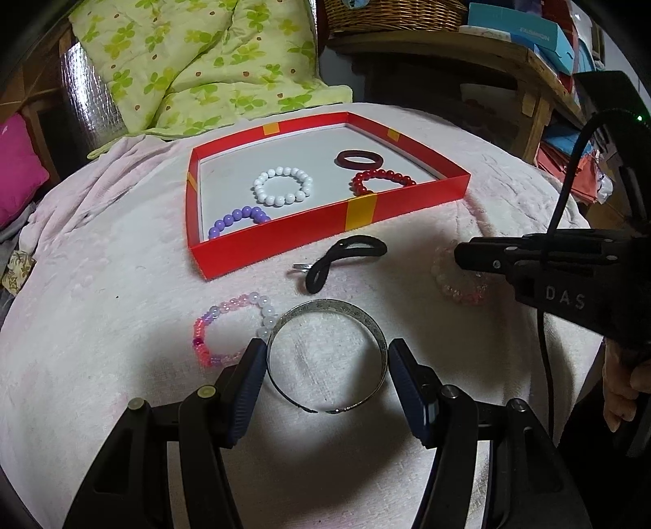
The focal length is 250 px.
Can you tell how much farther the camera is from the spot at (457, 216) than from the spot at (346, 447)? No need to be exact. Don't use digits. eleven centimetres
Is a red tray visible? (Y/N) Y
Please report the distance between the lens and the spot at (288, 75). No need to be exact. Don't use digits. sixty-two centimetres
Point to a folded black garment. not in this picture
